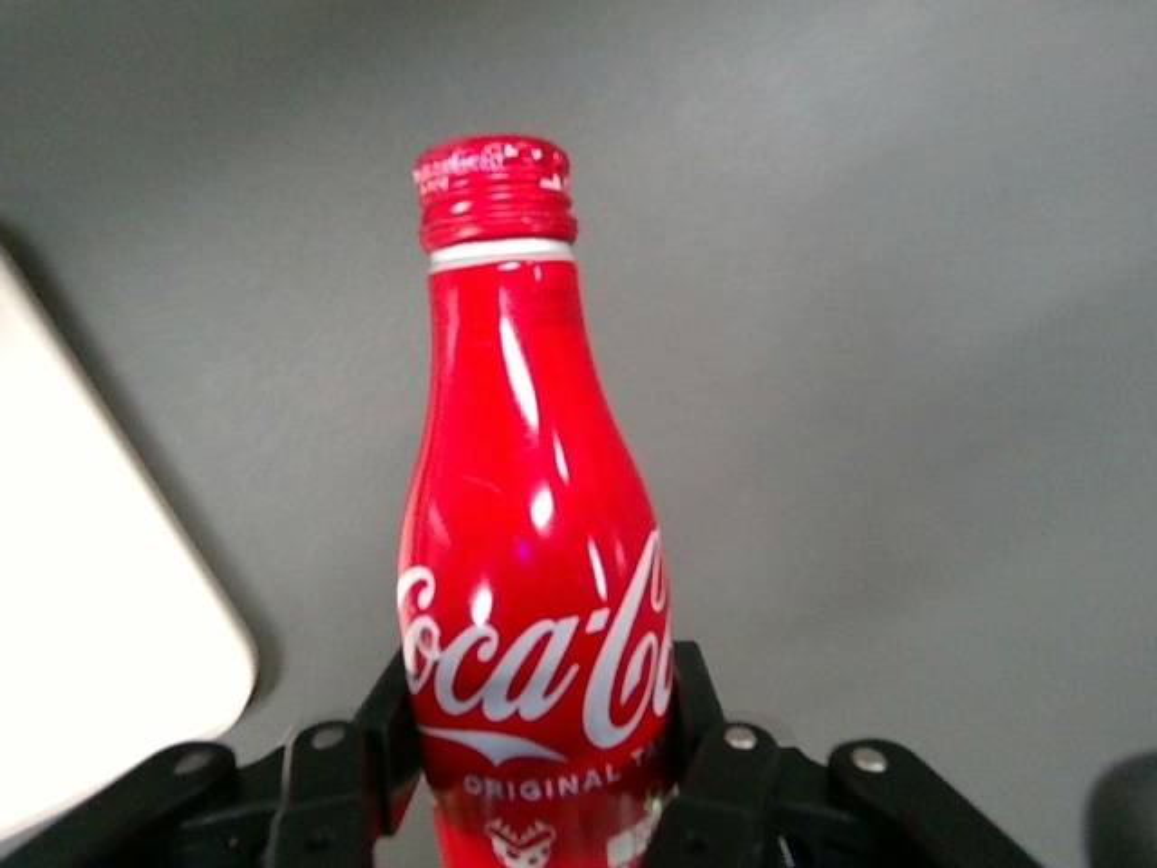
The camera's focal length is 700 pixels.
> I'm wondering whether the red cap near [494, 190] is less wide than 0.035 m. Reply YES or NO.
YES
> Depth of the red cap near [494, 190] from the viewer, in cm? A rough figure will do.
Depth: 11 cm.
